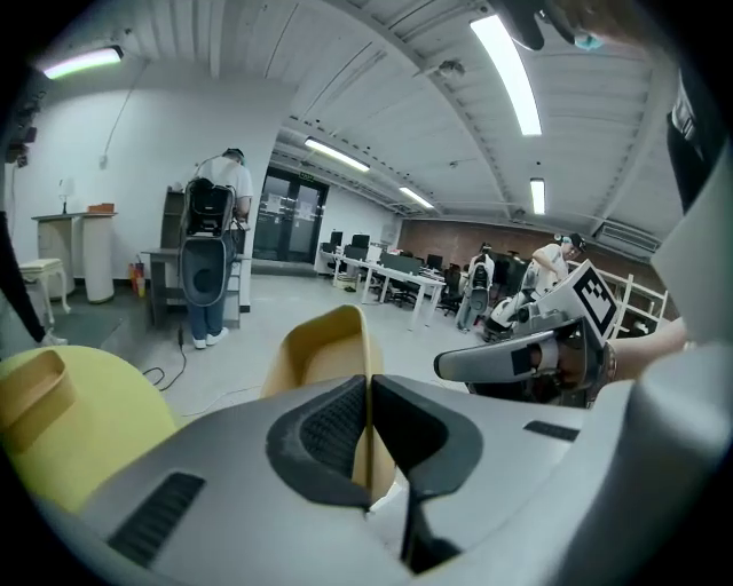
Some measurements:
- the person @ x=243, y=177 range from camera: 3.2 feet
- the person @ x=243, y=177 → pixel x=335, y=205 length: 12.2 feet
- pixel x=255, y=235 ↔ pixel x=339, y=181 distance: 8.0 feet
- more remote of pixel x=231, y=292 and pixel x=503, y=195: pixel x=503, y=195
- pixel x=272, y=196 depth value: 11.7 feet
- lens-to-pixel x=255, y=235 distance: 11.8 feet
- camera range to pixel x=335, y=205: 14.3 feet
- camera depth of pixel x=337, y=183: 12.8 feet
